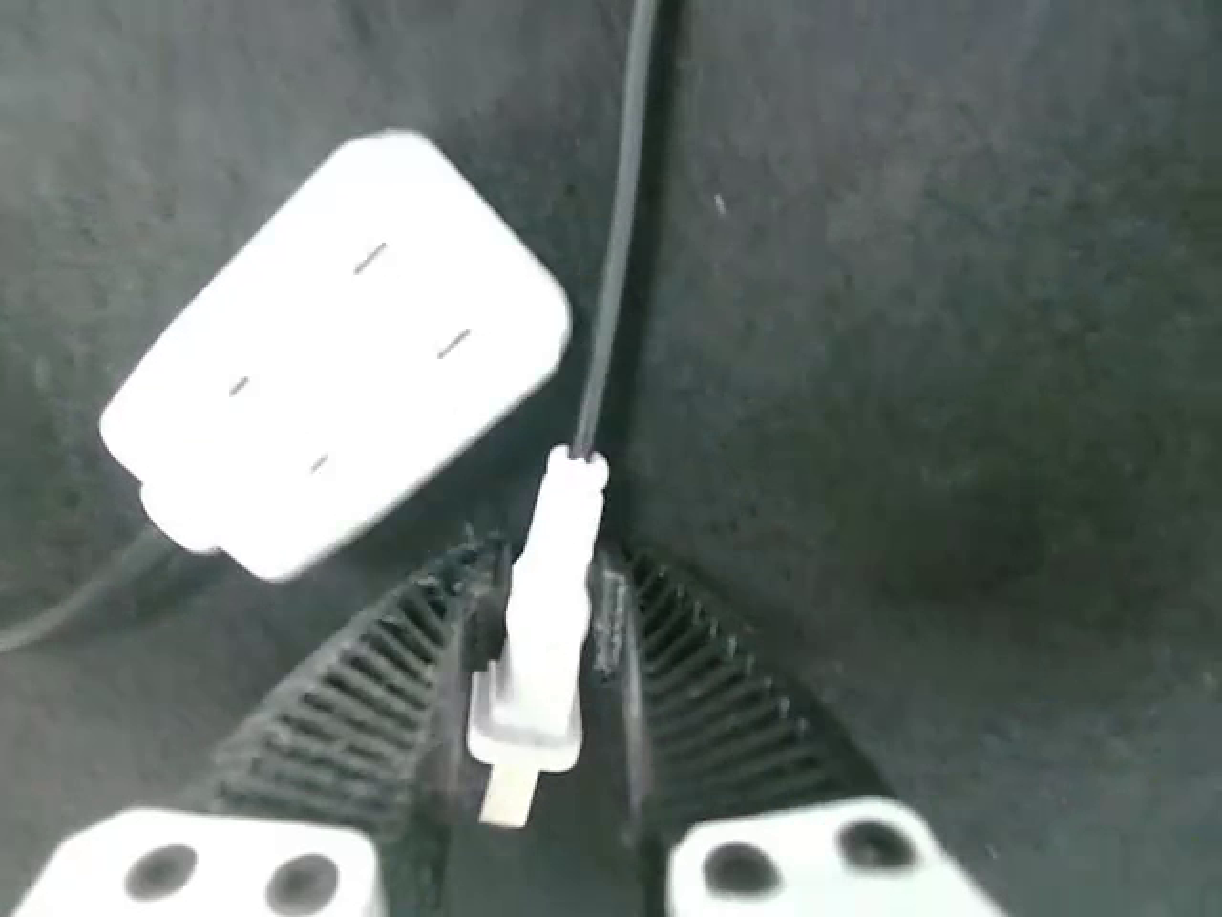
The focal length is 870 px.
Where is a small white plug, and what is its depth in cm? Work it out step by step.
Location: (524, 726)
Edges: (515, 825), (553, 449)
Span in the image = √((553 - 515)² + (825 - 449)²) = 378 px
Actual span ≈ 5.3 cm
Depth = focal length · actual span / span in the image = 870 · 5.3 / 378 = 12.2 cm
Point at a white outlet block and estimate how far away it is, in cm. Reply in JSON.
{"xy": [384, 319], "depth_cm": 9.5}
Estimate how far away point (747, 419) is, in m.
0.11
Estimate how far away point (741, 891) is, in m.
0.07
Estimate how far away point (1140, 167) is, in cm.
9.6
